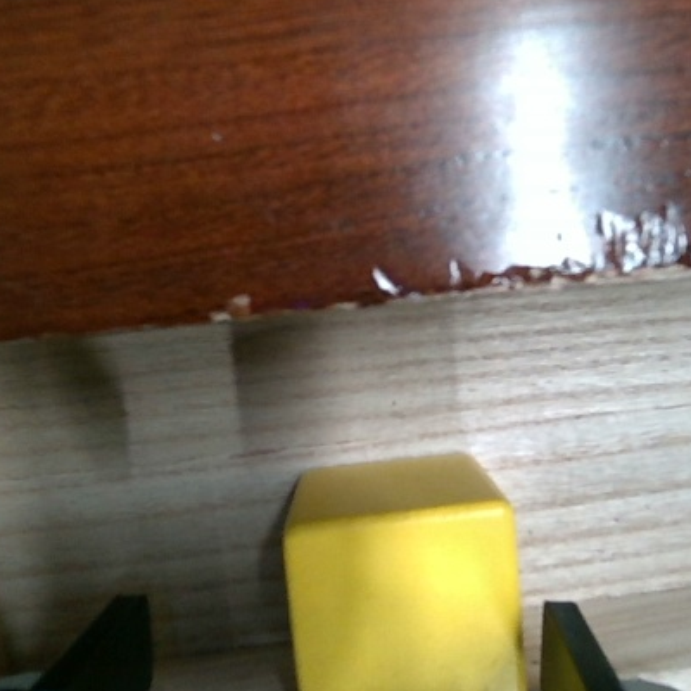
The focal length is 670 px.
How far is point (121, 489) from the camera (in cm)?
18.2
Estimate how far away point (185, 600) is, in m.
0.19
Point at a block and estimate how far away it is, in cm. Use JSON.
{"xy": [401, 557], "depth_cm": 14.2}
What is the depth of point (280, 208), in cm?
9.5
